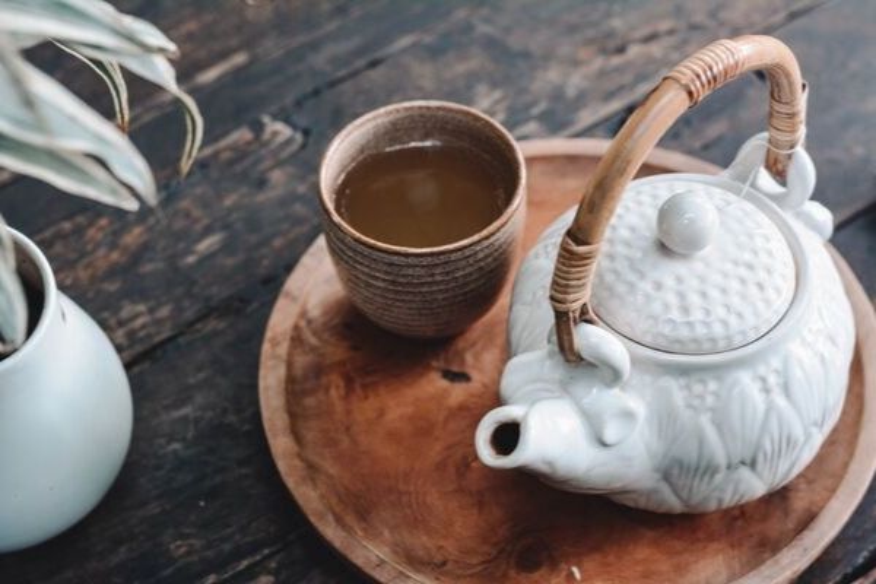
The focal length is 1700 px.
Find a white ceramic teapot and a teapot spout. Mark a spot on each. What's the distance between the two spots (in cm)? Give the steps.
White ceramic teapot: at (682, 317), depth ≈ 60.8 cm
Teapot spout: at (568, 443), depth ≈ 60.8 cm
Difference in the image plane ≈ 6.1 cm
Depth difference = 60.8 - 60.8 = 0.0 cm
Straight-line distance = √(difference in the image plane² + depth difference²) = √(6.1² + 0.0²) = 6.1 cm
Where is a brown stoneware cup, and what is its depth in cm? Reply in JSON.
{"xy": [425, 270], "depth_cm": 67.3}
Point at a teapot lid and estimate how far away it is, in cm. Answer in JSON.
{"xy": [691, 267], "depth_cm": 61.5}
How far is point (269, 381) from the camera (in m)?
0.733
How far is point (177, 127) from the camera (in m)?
0.862
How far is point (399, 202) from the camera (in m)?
0.725
